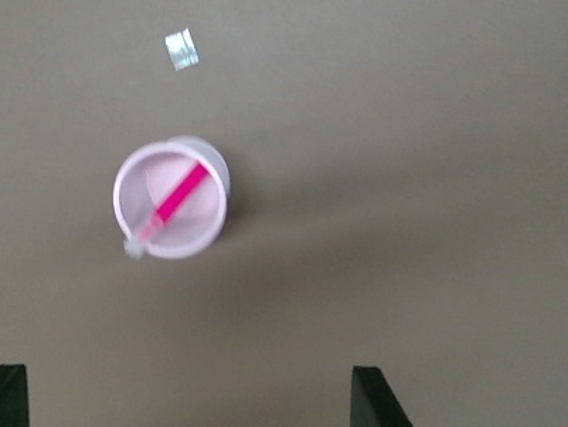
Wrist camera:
depth to the point at (194,33) (millimeters) = 474
small pale scrap (x, y) = (182,48)
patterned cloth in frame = NO.
